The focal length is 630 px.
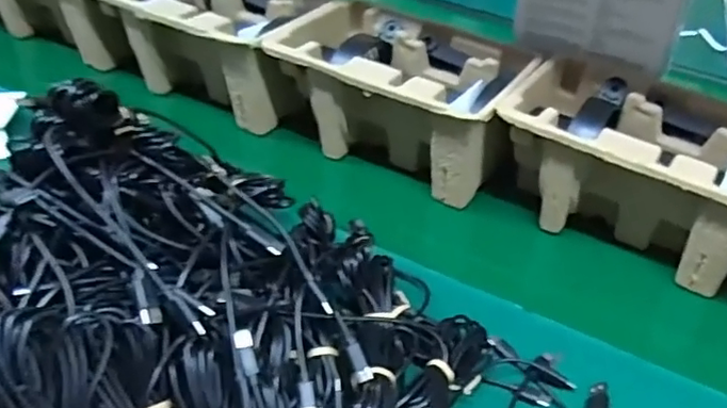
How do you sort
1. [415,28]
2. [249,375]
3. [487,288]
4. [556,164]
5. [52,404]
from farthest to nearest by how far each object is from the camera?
[415,28] > [487,288] > [556,164] > [249,375] > [52,404]

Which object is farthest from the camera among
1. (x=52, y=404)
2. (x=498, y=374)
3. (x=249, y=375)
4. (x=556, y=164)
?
(x=556, y=164)

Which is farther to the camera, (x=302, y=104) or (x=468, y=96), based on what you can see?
(x=302, y=104)

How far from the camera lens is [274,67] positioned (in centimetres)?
61.9

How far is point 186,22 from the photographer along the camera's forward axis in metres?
0.62

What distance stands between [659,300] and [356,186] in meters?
0.30

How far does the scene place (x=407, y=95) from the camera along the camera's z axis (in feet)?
1.74

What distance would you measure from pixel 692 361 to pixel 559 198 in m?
0.18

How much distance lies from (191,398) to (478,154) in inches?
12.72

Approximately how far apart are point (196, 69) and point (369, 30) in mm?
191

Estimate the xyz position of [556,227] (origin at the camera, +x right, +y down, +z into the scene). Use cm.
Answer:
(17.2, 2.1, 54.5)

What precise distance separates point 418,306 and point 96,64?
1.670 ft

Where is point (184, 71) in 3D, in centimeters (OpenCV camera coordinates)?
(-18.5, -14.0, 71.7)

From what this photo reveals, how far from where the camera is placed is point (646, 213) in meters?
0.50

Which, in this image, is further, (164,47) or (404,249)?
(164,47)

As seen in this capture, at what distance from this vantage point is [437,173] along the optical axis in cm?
56.7

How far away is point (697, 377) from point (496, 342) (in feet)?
0.64

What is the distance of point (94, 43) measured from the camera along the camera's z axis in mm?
763

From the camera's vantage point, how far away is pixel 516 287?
555 millimetres

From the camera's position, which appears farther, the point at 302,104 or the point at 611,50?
the point at 302,104

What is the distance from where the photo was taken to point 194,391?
314 millimetres

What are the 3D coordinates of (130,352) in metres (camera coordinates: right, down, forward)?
(-0.101, 0.066, 0.300)

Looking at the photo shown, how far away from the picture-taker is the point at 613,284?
20.86 inches
